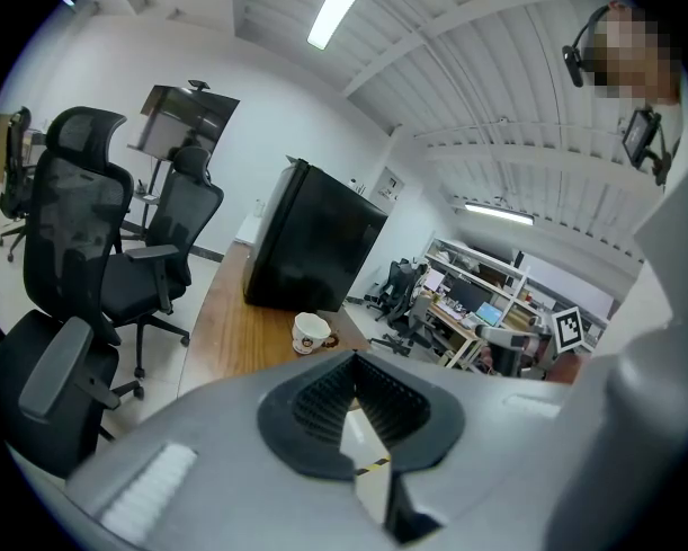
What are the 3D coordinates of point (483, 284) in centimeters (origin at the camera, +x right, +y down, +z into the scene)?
(250.4, 18.3, 254.5)

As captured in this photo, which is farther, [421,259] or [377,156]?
[377,156]

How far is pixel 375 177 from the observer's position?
219.5 cm

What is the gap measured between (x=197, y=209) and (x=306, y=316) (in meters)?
0.85

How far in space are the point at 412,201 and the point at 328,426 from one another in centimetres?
314.7

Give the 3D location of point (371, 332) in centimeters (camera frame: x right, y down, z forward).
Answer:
(37.0, 79.7, 227.6)

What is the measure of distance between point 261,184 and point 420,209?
2.64 m

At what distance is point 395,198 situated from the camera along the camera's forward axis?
244.7 centimetres

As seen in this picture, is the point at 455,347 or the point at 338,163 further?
the point at 455,347

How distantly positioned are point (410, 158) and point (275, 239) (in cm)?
281.0

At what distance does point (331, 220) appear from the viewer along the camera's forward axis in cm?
52.7

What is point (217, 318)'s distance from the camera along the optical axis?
1.326ft

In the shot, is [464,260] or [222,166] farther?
[464,260]

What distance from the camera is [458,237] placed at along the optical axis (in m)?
3.81

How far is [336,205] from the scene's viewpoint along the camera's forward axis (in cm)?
50.9

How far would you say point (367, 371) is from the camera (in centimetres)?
9.7

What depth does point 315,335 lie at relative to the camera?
1.561 ft

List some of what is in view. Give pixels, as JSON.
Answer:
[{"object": "cup", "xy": [311, 334]}]
